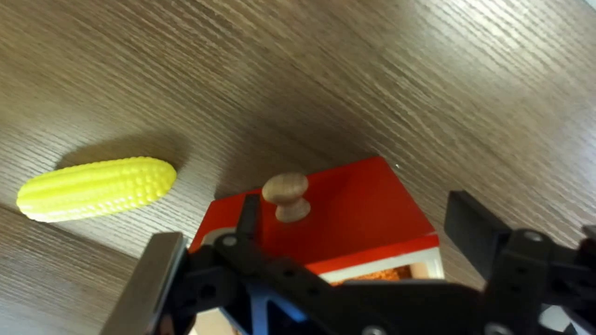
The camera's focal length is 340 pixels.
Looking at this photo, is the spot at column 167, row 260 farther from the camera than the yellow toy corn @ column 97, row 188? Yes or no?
no
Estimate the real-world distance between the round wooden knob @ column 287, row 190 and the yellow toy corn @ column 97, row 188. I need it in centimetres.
11
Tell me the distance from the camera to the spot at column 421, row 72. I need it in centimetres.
19
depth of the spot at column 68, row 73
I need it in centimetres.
20
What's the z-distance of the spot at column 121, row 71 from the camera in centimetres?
20
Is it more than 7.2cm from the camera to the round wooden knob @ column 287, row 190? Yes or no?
yes
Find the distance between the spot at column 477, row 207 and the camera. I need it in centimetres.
14
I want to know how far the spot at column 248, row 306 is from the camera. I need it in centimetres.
10
